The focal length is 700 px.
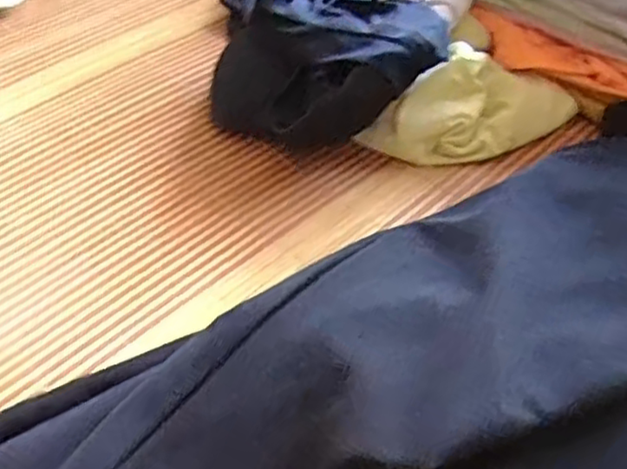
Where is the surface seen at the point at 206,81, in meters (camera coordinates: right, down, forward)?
(-0.094, -0.135, 0.610)

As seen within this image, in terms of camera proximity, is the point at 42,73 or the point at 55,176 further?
the point at 42,73

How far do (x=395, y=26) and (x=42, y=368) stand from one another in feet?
1.091

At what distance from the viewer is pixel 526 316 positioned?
1.326ft

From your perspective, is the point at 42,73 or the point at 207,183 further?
the point at 42,73

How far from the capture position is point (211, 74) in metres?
0.615

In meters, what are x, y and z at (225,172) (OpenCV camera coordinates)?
(-0.068, -0.048, 0.541)

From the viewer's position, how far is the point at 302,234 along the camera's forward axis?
0.499m

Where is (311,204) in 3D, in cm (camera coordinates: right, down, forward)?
(-0.2, -2.3, 52.4)

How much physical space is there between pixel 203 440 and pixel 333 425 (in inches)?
2.66

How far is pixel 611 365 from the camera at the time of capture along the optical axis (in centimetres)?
39.7

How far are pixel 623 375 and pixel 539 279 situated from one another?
6.9 centimetres

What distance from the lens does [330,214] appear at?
51.9cm

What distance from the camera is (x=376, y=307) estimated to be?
15.70 inches

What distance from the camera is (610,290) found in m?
0.428

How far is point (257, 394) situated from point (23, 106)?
368mm

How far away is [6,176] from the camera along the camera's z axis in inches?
20.76

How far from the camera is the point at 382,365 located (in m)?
0.370

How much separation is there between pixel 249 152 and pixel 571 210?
245 mm

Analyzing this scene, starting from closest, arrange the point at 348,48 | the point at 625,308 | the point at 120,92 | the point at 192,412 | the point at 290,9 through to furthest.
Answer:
the point at 192,412, the point at 625,308, the point at 348,48, the point at 290,9, the point at 120,92

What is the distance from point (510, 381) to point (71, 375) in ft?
0.825

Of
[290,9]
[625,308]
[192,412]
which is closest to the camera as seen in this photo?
[192,412]

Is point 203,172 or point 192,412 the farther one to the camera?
point 203,172
